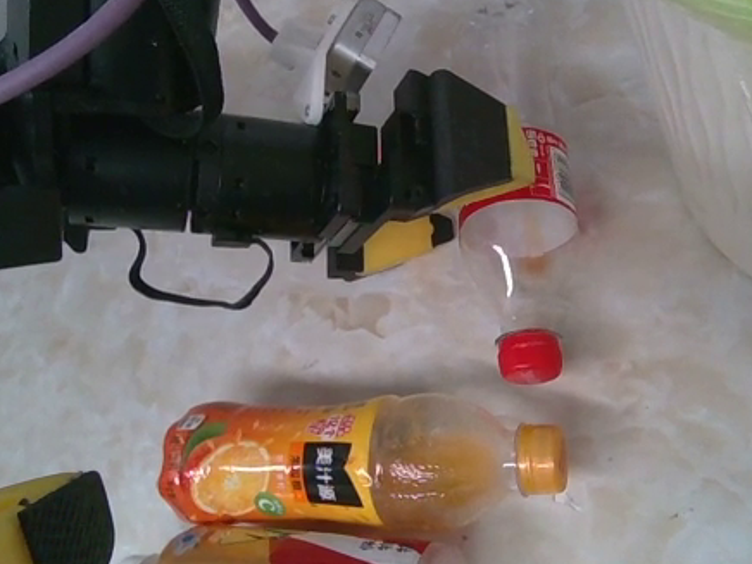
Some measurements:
the orange juice bottle at pixel (354,470) distance from lens: 0.304 m
the orange juice bottle at pixel (354,470) width estimate: 0.055 m
